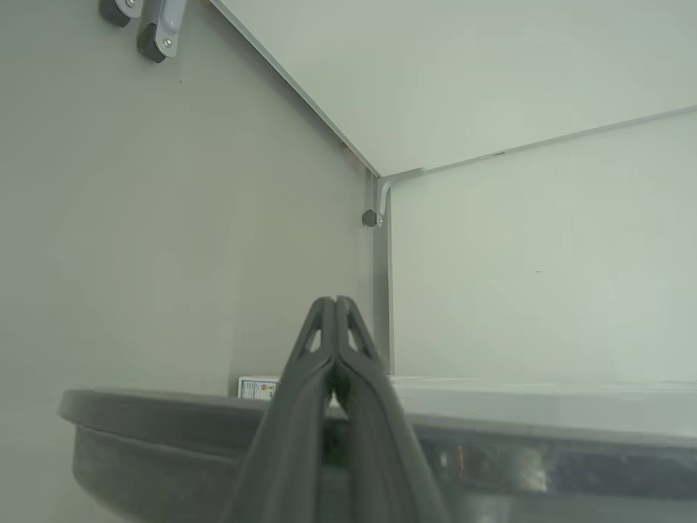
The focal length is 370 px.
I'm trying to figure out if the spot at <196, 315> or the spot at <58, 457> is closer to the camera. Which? the spot at <58, 457>
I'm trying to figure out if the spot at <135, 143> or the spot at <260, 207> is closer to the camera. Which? the spot at <135, 143>
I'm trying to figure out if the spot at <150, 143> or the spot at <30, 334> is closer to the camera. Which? the spot at <30, 334>
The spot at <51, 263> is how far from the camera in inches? 17.7 inches
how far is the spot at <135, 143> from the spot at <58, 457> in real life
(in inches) 18.2 inches
